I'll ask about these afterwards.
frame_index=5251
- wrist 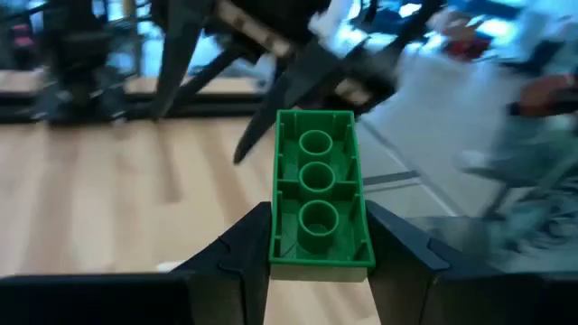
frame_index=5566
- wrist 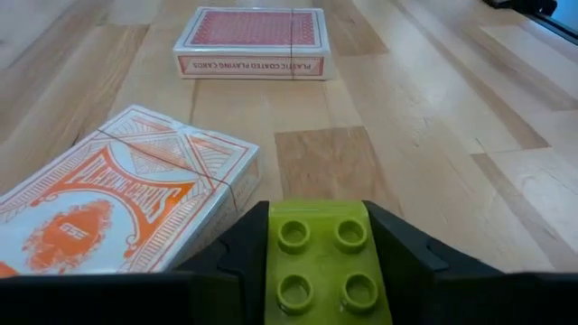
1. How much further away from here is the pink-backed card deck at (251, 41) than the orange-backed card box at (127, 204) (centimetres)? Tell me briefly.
About 8.0 centimeters.
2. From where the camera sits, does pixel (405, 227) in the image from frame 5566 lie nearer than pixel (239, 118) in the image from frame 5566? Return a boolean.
True
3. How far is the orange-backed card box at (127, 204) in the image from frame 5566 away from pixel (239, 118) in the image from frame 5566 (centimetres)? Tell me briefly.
Close to 7.5 centimeters.
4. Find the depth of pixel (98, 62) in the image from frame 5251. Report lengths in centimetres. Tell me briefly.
Somewhere near 46.4 centimeters.
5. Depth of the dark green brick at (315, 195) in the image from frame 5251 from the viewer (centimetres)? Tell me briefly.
10.1 centimeters from the camera.
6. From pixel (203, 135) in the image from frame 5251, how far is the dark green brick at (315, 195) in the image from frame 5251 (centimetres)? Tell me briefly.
Close to 47.5 centimeters.
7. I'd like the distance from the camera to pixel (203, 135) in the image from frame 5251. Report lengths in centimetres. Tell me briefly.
Estimated at 54.0 centimeters.
